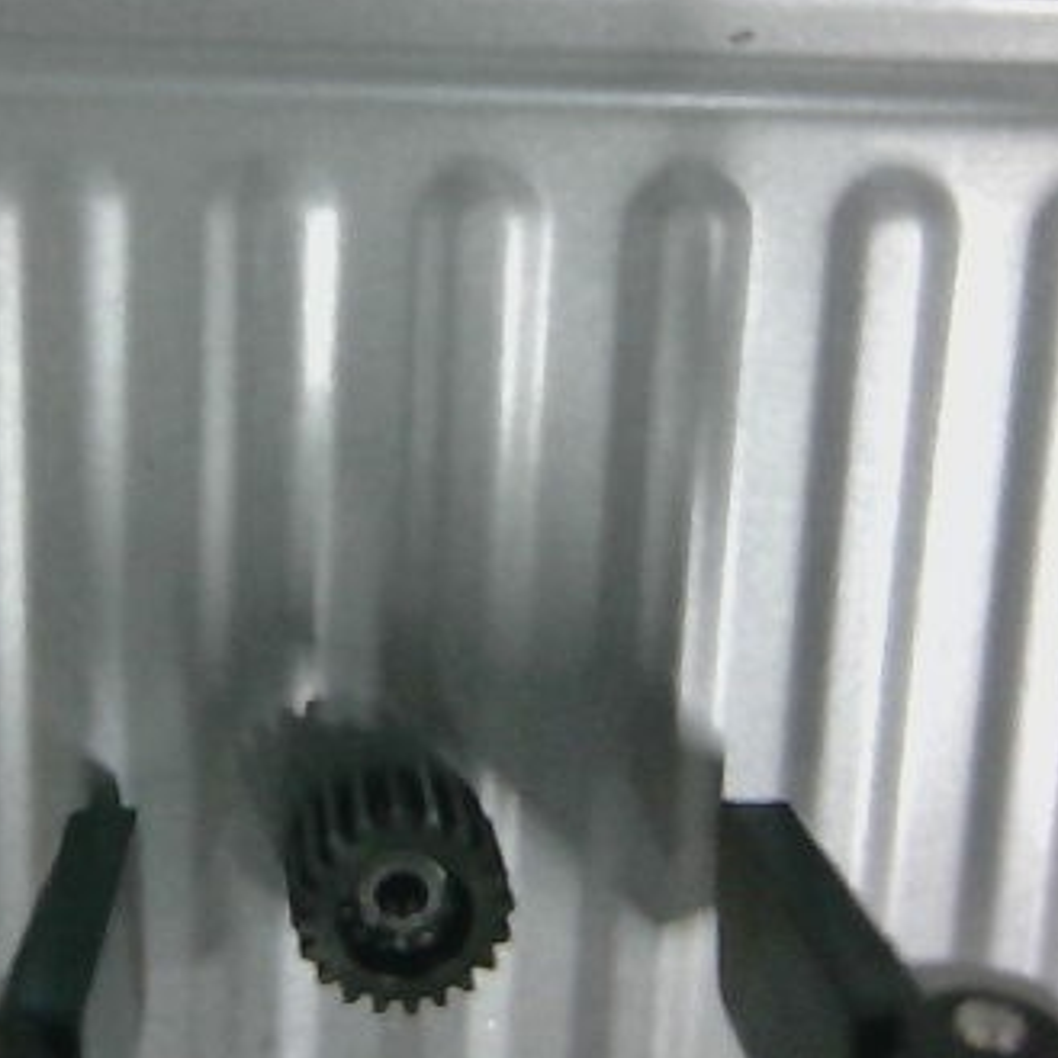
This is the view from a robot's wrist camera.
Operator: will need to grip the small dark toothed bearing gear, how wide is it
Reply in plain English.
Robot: The real width of the small dark toothed bearing gear is roughly 0.8 in.
